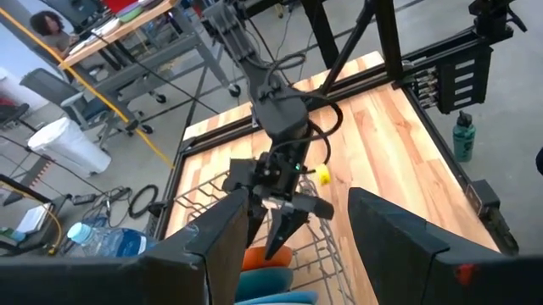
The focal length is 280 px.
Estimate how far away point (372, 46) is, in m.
2.188
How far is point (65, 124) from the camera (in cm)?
239.7
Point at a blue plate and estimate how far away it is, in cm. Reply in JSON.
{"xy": [265, 282], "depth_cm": 39.2}
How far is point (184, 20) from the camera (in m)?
2.205
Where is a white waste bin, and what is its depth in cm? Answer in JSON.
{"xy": [59, 141], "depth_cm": 230.8}
